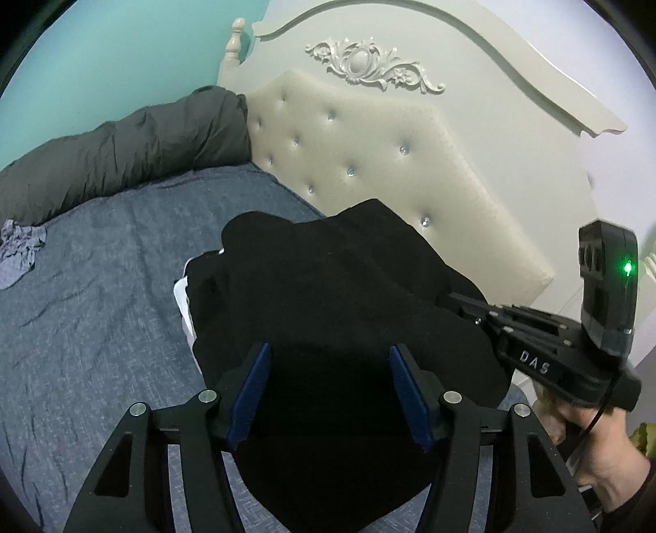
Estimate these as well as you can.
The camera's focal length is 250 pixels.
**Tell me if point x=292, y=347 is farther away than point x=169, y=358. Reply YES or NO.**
NO

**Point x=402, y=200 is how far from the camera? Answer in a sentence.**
The camera is separated from point x=402, y=200 by 44.4 centimeters.

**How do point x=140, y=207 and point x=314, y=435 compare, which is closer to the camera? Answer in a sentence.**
Of the two, point x=140, y=207 and point x=314, y=435, the one nearest the camera is point x=314, y=435.

